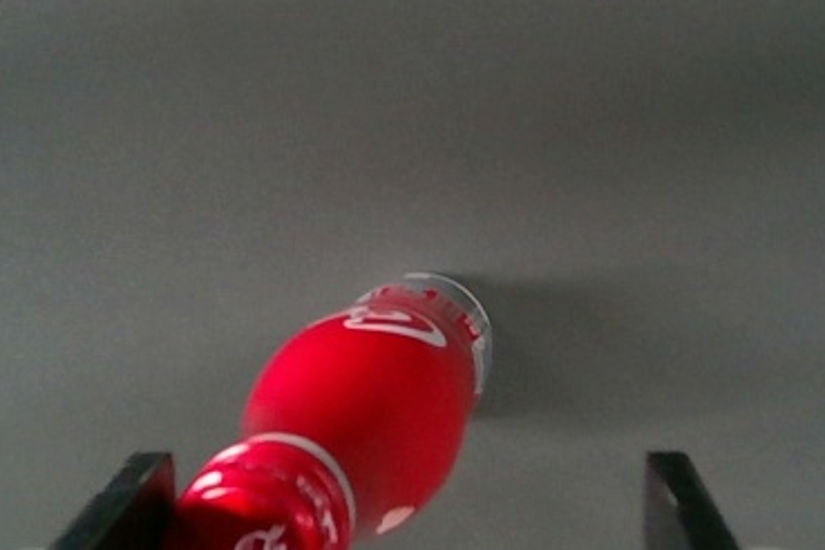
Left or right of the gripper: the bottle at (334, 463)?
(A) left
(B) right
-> A
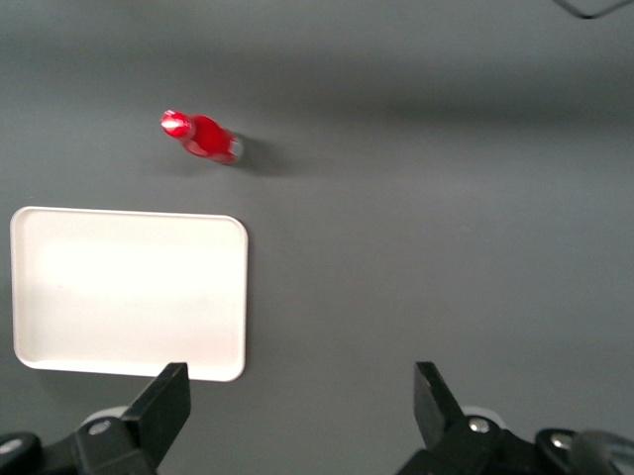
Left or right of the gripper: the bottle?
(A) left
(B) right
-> A
